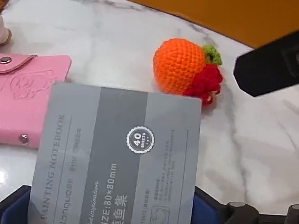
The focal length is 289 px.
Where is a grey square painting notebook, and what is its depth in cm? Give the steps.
Position in the image: (117, 166)
Opposite edges: (36, 158), (195, 180)
Size in pixels = sqrt((195 - 36)**2 + (180 - 158)**2) = 161 px
Physical size ~ 7.7 cm
Distance from the camera = focal length * physical size / size in pixels = 289 * 7.7 / 161 = 13.8 cm
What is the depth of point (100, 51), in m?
0.253
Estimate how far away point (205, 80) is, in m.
0.184
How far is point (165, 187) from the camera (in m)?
0.129
